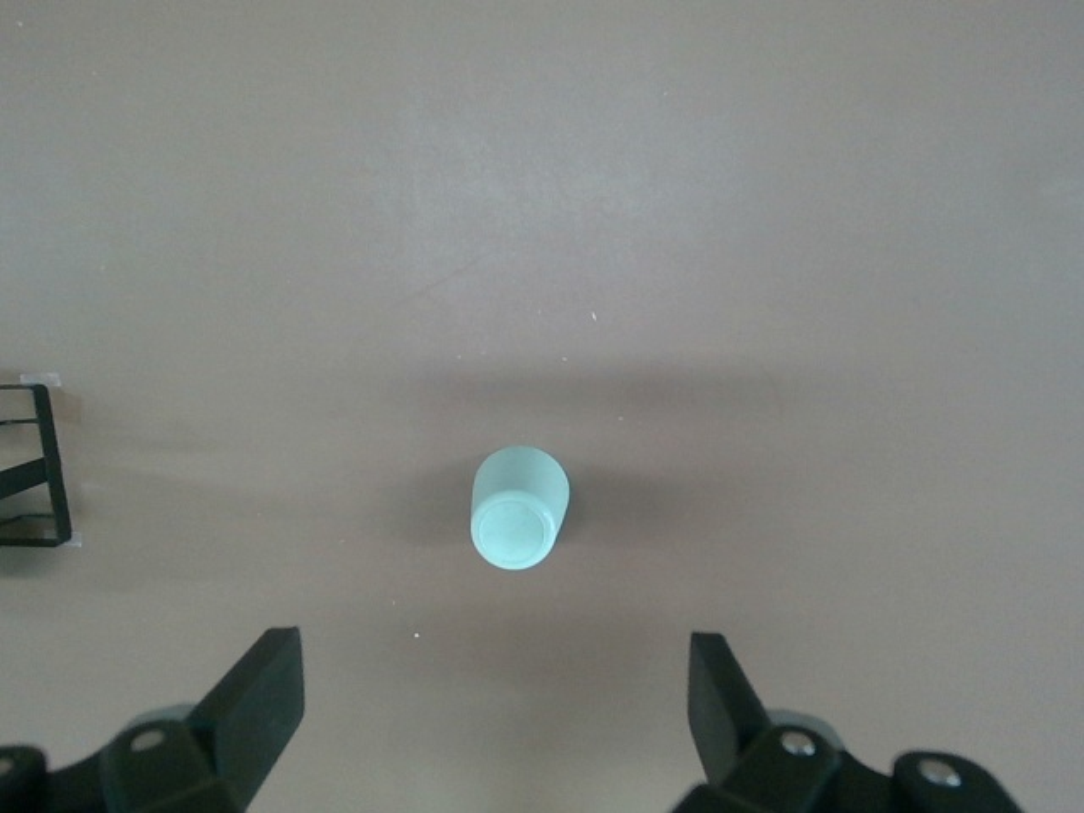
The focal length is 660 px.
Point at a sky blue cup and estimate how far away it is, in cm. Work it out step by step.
Location: (520, 486)
Edges: (473, 504), (564, 512)
Size in the image = √((564 − 473)² + (512 − 504)²) = 91 px
Actual size ≈ 6.6 cm
Distance = focal length × actual size / size in the image = 660 × 6.6 / 91 = 47.9 cm
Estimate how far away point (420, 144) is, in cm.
46.5
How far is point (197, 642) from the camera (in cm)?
55.1
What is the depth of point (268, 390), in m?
0.504
